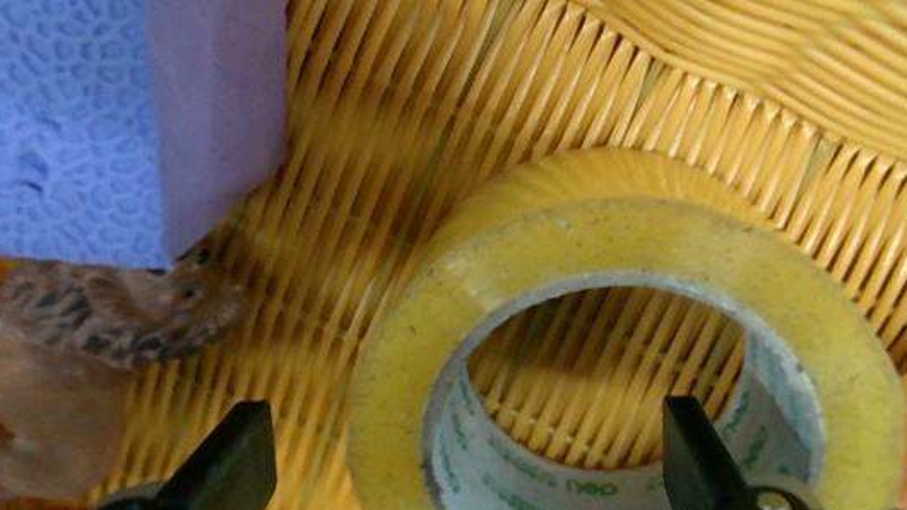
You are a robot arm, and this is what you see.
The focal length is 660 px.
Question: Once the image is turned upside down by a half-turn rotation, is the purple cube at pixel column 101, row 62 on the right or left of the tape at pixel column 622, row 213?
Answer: right

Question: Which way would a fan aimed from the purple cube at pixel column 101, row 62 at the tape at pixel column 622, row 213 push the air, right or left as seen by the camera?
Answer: right

